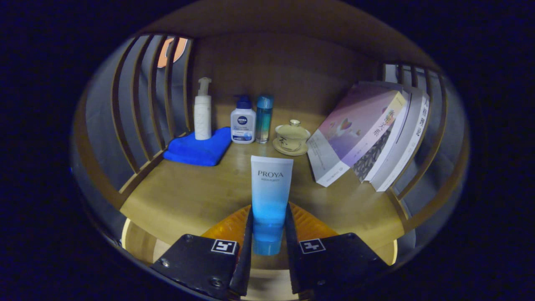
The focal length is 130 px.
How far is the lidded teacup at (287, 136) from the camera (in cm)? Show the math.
True size ≈ 6.7 cm
Opposite edges: (276, 134), (306, 140)
Size in pixels = √((306 - 276)² + (140 - 134)²) = 31 px
Distance from the camera = focal length × true size / size in pixels = 130 × 6.7 / 31 = 28.1 cm
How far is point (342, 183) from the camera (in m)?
0.237
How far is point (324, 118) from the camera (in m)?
0.334
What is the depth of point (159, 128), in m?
0.213
